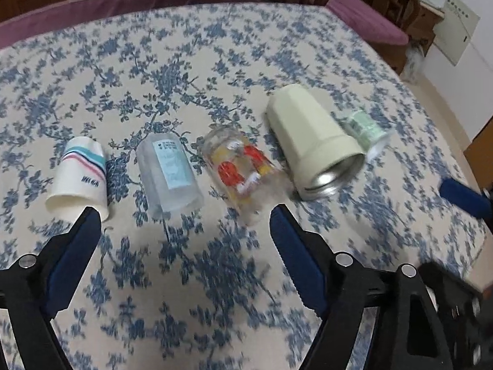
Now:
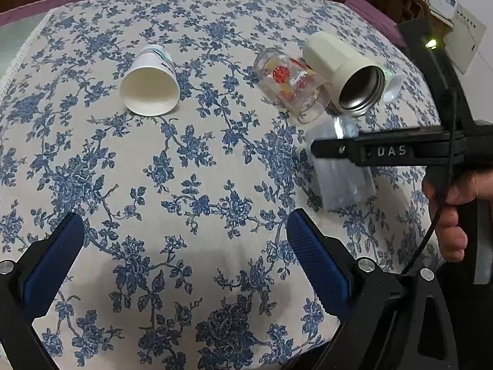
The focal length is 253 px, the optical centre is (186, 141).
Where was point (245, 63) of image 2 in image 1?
[195, 133]
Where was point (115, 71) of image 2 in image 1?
[52, 155]
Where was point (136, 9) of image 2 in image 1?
[81, 50]
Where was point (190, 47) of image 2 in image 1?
[132, 113]
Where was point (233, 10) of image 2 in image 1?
[191, 40]
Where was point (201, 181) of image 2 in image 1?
[136, 303]
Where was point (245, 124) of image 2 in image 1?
[186, 232]
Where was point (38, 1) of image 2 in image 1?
[0, 22]
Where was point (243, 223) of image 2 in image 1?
[177, 344]
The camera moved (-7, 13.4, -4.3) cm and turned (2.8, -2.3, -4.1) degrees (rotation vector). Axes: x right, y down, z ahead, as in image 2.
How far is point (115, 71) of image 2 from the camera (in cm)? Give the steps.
In image 1: (52, 155)
Lens distortion: too large to triangulate
Estimated depth ≈ 37.8 cm
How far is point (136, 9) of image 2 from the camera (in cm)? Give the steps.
In image 1: (81, 50)
Lens distortion: too large to triangulate
Estimated depth ≈ 54.7 cm
